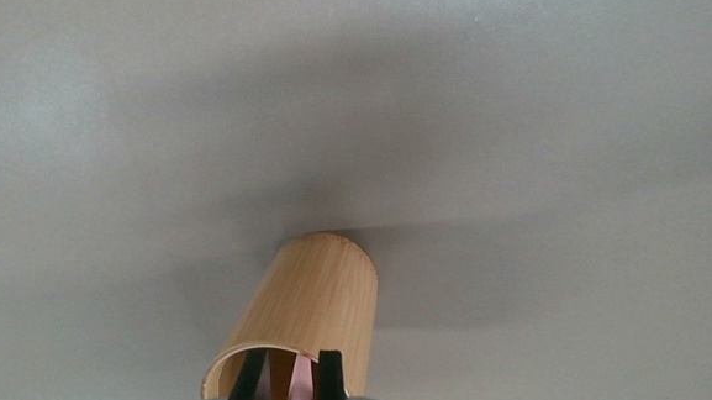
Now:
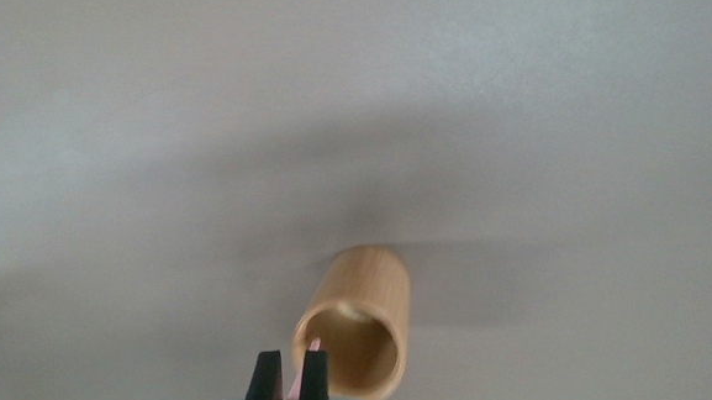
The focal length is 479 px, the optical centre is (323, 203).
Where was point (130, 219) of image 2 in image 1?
[22, 219]
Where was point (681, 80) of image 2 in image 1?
out of view
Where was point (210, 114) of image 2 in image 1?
[99, 76]
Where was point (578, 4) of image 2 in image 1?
out of view
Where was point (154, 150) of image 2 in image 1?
[36, 128]
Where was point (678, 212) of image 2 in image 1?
out of view
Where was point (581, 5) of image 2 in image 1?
out of view
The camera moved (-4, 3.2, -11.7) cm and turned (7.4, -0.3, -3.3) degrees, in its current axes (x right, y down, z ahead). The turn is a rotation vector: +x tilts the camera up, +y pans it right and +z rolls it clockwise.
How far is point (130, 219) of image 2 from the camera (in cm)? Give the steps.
Match in image 1: (22, 219)
Lens distortion: small
Corrected for the turn = (22, 219) rotated by (-7.4, 0.3, 3.3) degrees = (20, 264)
Shift in x = 20 − 130 = -110 px
Pixels from centre = 20 − 323 = -303 px
Depth = (focal length × move right − pixels from centre × move ahead) / shift = (479 × (-4) − (-303) × (-11.7)) / (-110) = (-1916 − 3545.1) / (-110) = -5461.1 / (-110) = 49.6 cm
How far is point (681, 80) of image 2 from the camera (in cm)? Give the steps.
Match in image 1: out of view, so can't triangulate
Depth by eye ≈ 37.1 cm
